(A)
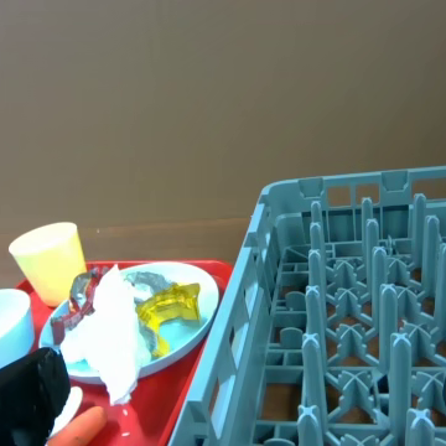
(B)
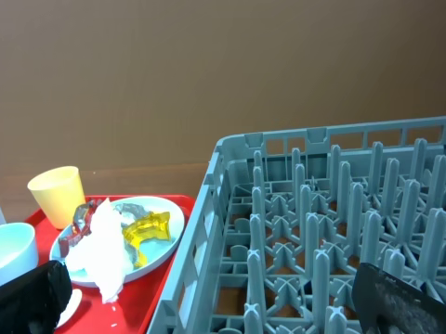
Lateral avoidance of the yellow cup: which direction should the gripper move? Right
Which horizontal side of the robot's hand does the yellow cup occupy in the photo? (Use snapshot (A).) Left
